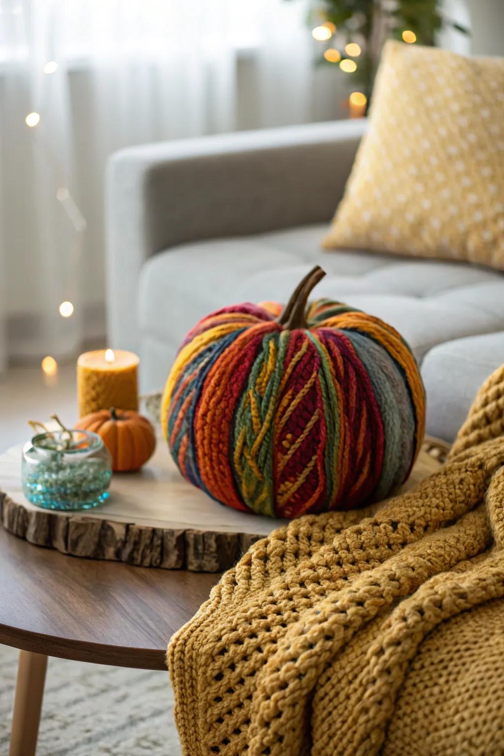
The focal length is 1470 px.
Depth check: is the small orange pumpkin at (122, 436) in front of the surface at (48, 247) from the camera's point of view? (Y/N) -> Y.
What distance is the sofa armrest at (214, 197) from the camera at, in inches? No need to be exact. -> 97in.
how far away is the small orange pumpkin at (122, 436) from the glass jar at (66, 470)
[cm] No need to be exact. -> 9cm.
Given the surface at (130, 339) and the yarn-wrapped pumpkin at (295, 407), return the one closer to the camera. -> The yarn-wrapped pumpkin at (295, 407).
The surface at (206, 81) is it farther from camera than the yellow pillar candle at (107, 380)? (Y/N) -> Y.
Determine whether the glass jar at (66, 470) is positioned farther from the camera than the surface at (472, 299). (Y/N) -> N.
